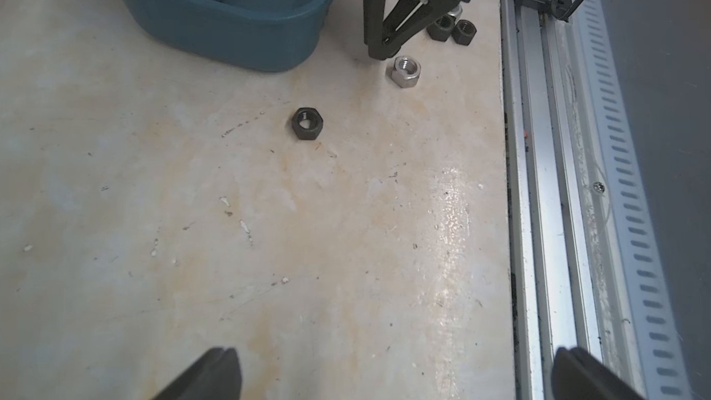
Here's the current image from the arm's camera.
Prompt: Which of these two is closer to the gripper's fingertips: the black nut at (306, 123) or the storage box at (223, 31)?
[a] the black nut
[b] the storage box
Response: a

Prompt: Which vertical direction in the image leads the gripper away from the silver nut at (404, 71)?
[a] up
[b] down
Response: b

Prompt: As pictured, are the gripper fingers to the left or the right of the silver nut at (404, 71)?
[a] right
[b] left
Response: b

